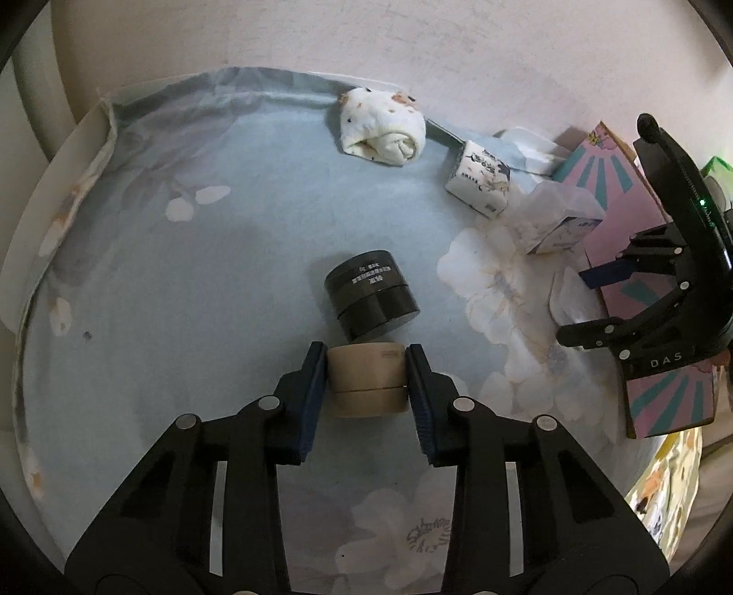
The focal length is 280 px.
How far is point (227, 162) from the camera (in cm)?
17.5
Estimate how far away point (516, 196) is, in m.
0.24
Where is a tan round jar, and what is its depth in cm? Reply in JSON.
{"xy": [368, 380], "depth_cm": 10.5}
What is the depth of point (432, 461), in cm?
6.9
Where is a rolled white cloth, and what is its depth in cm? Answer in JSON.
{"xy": [380, 129], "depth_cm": 18.0}
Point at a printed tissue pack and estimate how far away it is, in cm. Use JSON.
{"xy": [482, 182], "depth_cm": 20.3}
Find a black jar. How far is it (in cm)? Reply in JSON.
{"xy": [370, 295], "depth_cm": 13.6}
